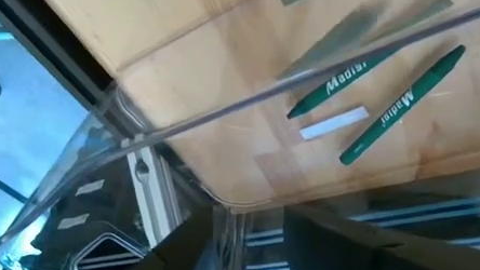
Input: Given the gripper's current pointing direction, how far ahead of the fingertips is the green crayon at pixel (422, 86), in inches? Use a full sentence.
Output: Looking down the gripper's axis, the fingertips are behind the green crayon at pixel (422, 86) by 2.9in.
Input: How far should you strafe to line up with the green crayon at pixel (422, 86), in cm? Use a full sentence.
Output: For the fingers to line up with the green crayon at pixel (422, 86), the hand should shift 8.7cm right.
